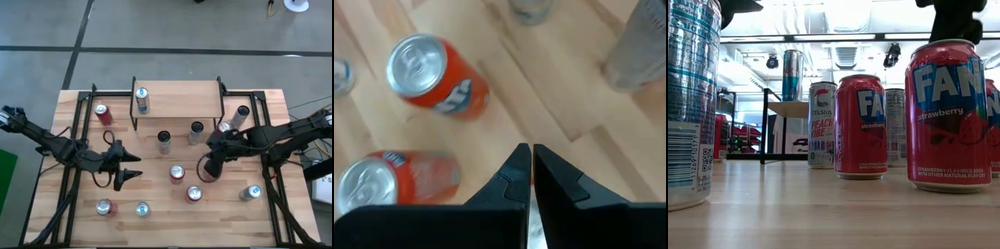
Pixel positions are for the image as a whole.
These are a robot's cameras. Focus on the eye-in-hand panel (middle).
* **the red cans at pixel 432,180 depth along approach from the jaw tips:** 9 cm
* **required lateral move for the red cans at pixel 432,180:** Left
